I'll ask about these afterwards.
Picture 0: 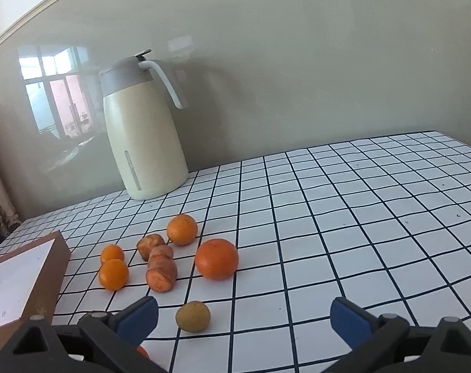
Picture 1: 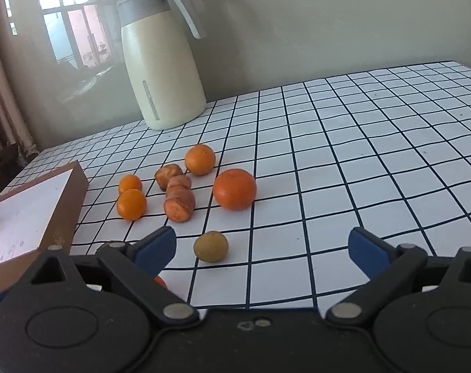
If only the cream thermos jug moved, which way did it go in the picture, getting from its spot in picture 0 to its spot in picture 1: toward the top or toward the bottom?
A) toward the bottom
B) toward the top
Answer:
B
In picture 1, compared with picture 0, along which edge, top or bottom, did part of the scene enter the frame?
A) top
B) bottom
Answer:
B
